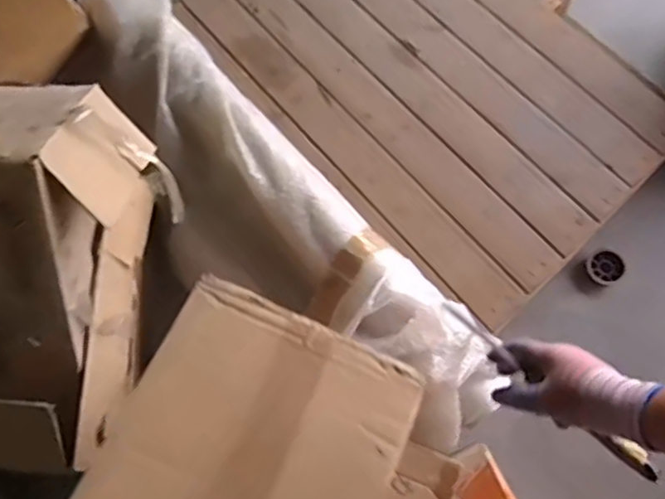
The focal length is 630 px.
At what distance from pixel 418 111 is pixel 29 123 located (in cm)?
80.9

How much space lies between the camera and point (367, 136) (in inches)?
54.78

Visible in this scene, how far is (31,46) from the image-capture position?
128.9 cm

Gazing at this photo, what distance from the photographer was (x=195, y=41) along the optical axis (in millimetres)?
1333

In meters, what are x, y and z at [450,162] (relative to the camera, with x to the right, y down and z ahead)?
(0.255, -0.189, 1.355)

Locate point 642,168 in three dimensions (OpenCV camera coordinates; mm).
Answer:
(644, -168, 1308)

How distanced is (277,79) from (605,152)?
0.742 meters

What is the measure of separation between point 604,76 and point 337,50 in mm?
605

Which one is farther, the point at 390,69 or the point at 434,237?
the point at 390,69

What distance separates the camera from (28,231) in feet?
2.931

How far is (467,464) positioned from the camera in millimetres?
985

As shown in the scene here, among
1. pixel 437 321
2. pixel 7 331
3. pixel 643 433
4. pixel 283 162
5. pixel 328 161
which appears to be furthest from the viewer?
pixel 328 161

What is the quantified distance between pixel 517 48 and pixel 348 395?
3.414 feet

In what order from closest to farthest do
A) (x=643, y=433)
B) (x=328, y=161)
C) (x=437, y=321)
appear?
(x=643, y=433) < (x=437, y=321) < (x=328, y=161)

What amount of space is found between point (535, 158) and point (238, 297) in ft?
2.782

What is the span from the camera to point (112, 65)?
4.426 feet

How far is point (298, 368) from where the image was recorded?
735 mm

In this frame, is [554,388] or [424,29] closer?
[554,388]

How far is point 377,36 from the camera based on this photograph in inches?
57.97

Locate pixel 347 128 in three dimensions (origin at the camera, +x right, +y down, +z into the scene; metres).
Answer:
(0.033, -0.271, 1.405)

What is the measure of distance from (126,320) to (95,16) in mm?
690

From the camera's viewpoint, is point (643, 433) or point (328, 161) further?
point (328, 161)

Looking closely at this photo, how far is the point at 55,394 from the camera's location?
1.024 m
